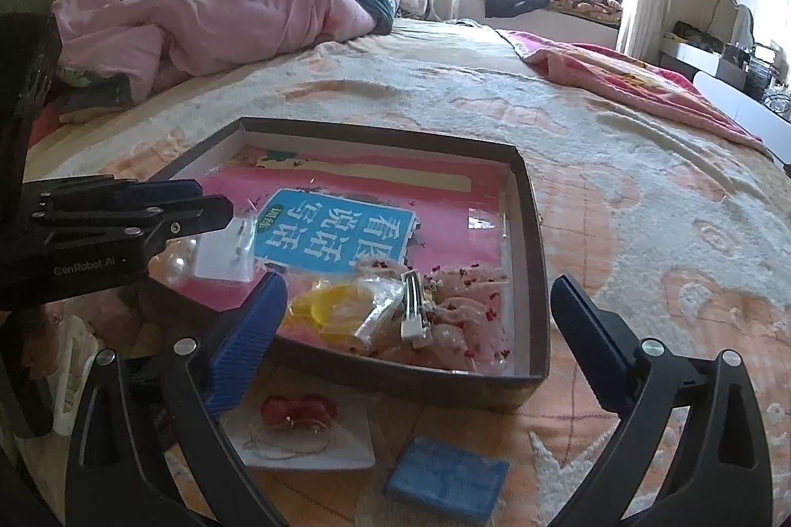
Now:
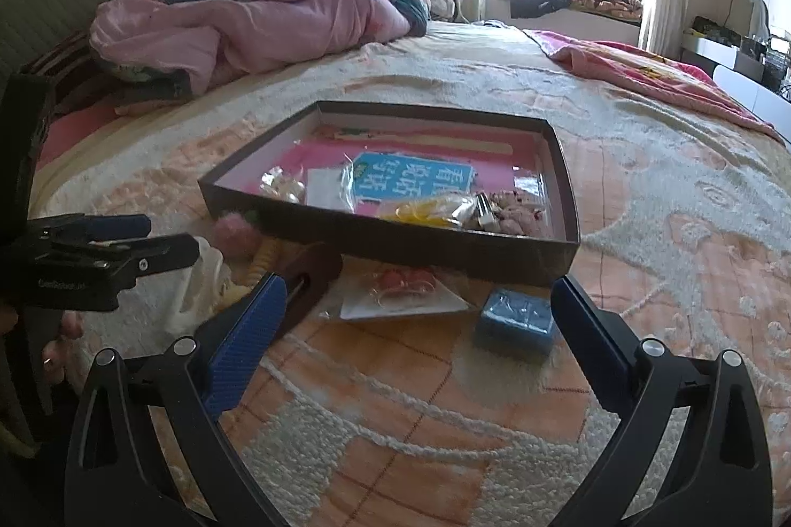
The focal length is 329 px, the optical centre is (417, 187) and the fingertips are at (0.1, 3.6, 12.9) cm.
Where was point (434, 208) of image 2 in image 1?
[339, 305]
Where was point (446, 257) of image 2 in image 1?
[352, 377]
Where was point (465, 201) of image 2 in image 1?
[383, 295]
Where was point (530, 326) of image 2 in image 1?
[459, 504]
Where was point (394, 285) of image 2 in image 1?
[277, 422]
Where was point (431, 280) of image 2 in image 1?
[325, 420]
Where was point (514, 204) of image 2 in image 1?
[459, 292]
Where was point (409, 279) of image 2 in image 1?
[297, 413]
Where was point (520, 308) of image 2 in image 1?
[447, 473]
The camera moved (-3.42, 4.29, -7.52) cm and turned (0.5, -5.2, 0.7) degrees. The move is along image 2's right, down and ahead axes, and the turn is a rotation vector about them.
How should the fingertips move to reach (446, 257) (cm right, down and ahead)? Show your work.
Same point in image 1: (352, 377)
Lens distortion: too large to triangulate
Estimated depth ≈ 20.4 cm
Right of the camera = (x - centre x) · depth / focal length = (446 - 417) · 20.4 / 329 = 1.8 cm
Down from the camera = (y - centre y) · depth / focal length = (257 - 187) · 20.4 / 329 = 4.3 cm
From the fingertips = (right, down, depth) - fingertips = (1.8, 4.3, 20.4) - (0.1, 3.6, 12.9) = (1.7, 0.7, 7.5) cm
If I closed now, would that point be between the fingertips? no
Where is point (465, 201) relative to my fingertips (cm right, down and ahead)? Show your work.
Same point in image 1: (383, 295)
Lens distortion: small
With the camera's turn undone = (383, 295) rotated by (-0.5, 5.2, -0.7) degrees = (414, 298)
Shift in y = 298 - 201 = 97 px
Pixels from centre = 298 - 187 = 111 px
Depth = (focal length · move down - pixels from centre · move ahead) / shift = (329 · 4.29 - 111 · (-7.52)) / 97 = (1411.41 - (-834.72)) / 97 = 2246.13 / 97 = 23.2 cm
Right of the camera = (x - centre x) · depth / focal length = (465 - 417) · 23.2 / 329 = 3.4 cm
Down from the camera = (y - centre y) · depth / focal length = (201 - 187) · 23.2 / 329 = 1.0 cm
From the fingertips = (right, down, depth) - fingertips = (3.4, 1.0, 23.2) - (0.1, 3.6, 12.9) = (3.3, -2.6, 10.3) cm
If I closed now, would that point be between the fingertips? no
